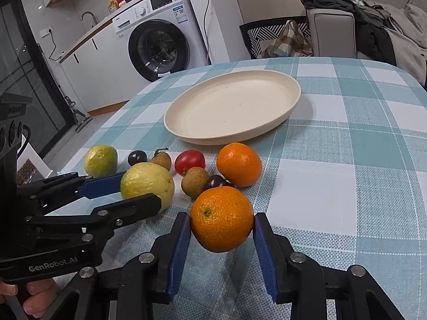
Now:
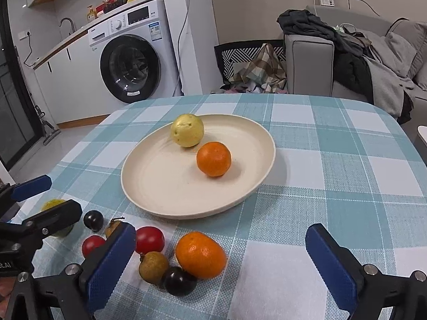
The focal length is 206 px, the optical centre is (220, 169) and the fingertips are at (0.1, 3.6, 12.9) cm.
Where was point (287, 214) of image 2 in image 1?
[315, 139]
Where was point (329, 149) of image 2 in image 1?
[350, 94]
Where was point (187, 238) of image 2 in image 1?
[227, 148]
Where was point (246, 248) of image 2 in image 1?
[279, 165]
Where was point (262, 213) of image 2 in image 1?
[292, 139]
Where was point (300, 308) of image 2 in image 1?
[333, 214]
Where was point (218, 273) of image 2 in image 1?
[255, 180]
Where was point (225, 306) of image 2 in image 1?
[262, 211]
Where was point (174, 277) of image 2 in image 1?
[214, 184]
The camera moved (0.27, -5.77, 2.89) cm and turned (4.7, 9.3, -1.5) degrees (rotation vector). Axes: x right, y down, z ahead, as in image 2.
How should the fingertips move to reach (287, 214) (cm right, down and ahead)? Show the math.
In image 1: (315, 139)
Lens distortion: too large to triangulate
Depth ~ 19.5 cm
Right of the camera ~ 6.6 cm
Down from the camera ~ 4.5 cm
From the fingertips = (right, down, depth) - fingertips = (6.6, 4.5, 19.5) - (0.1, 3.6, 12.9) = (6.5, 0.9, 6.6) cm
Between the fingers? no
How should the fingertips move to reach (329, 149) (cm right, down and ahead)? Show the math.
In image 1: (350, 94)
Lens distortion: too large to triangulate
Depth ~ 26.0 cm
Right of the camera ~ 15.3 cm
Down from the camera ~ -2.8 cm
From the fingertips = (right, down, depth) - fingertips = (15.3, -2.8, 26.0) - (0.1, 3.6, 12.9) = (15.2, -6.4, 13.1) cm
Between the fingers? no
